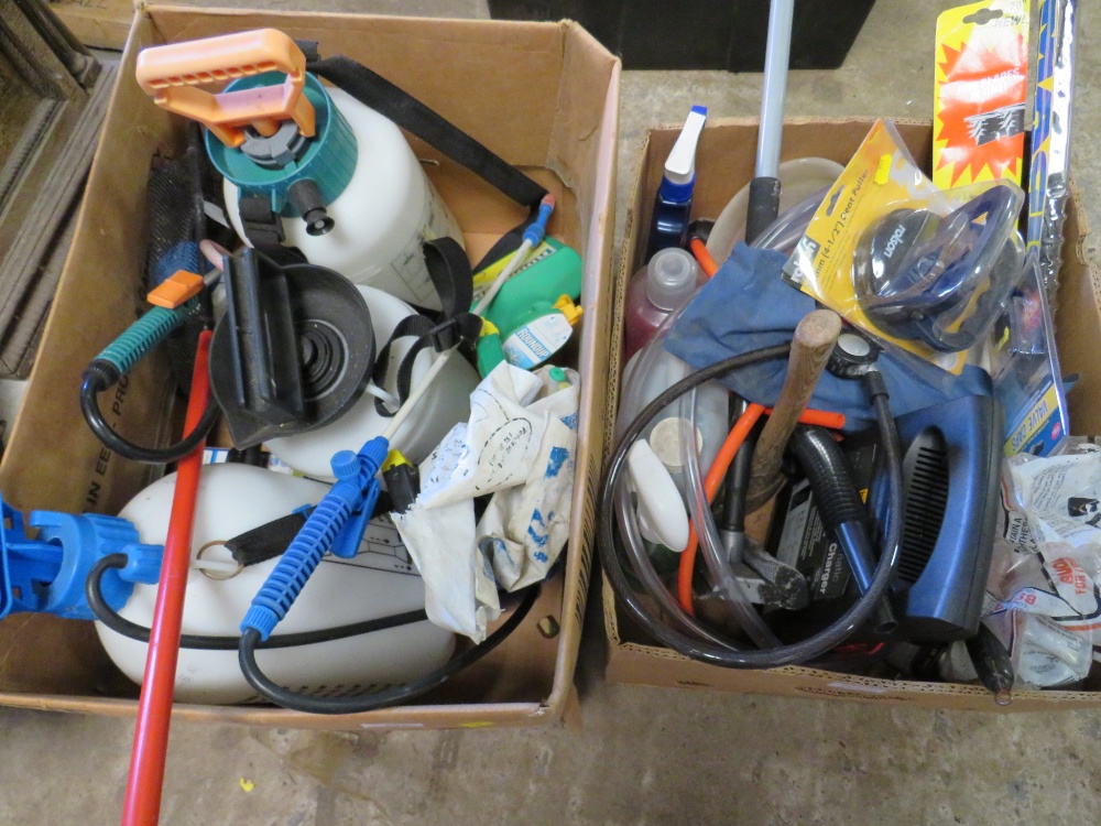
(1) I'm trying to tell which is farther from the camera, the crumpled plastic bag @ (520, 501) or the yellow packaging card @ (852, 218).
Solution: yellow packaging card
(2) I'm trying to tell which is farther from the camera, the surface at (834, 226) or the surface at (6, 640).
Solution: surface at (834, 226)
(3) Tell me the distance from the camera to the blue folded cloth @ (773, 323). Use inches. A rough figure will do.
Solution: 24
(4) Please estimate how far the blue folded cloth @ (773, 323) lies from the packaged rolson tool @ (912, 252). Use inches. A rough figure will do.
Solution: 5
